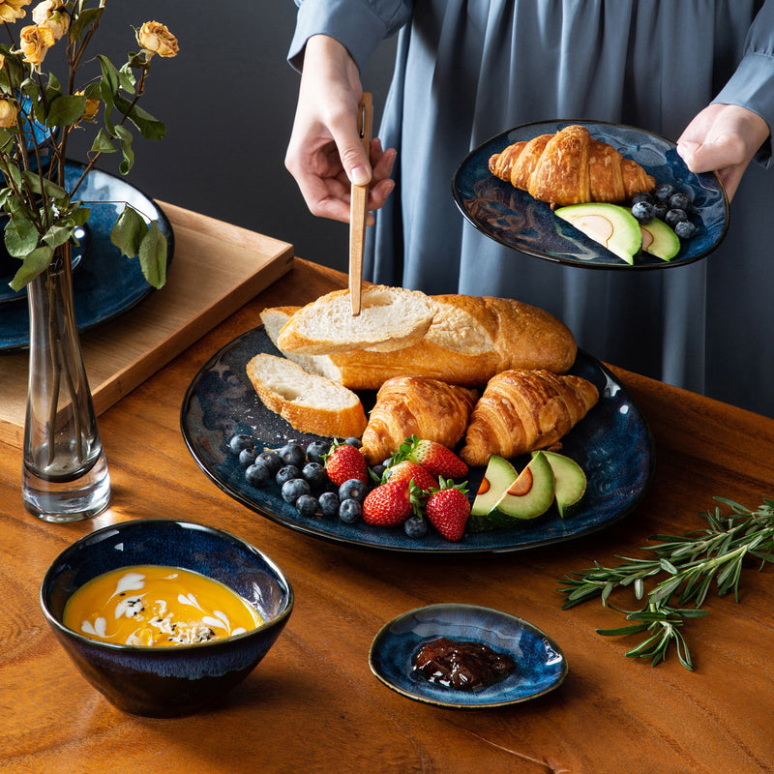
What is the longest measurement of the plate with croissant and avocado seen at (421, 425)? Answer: 0.341 m
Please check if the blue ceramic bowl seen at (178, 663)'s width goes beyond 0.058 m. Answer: yes
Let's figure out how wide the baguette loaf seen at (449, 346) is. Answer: 0.066 m
